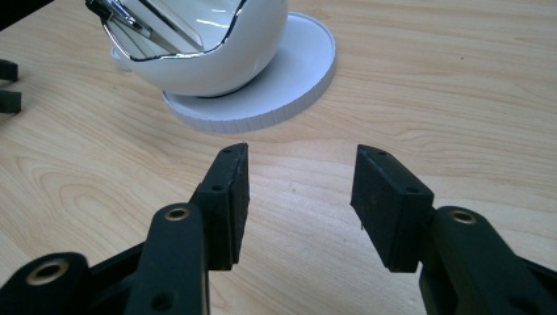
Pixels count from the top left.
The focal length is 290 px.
Which one is more distant from the lens: the spot at pixel [333, 272] or the spot at pixel [117, 222]?
The spot at pixel [117, 222]

hey which is further back, the spot at pixel [100, 34] or the spot at pixel [470, 135]
The spot at pixel [100, 34]

Camera-to-spot at pixel [76, 63] range? Use inches.
Approx. 13.7 inches

Please compute the straight-line distance between the spot at pixel [417, 155] and the spot at pixel [100, 34]. Use inches.
Approx. 16.6 inches

Using depth, how far is the spot at pixel [76, 63] from the spot at pixel [333, 272]? Use inches.
Approx. 15.1 inches

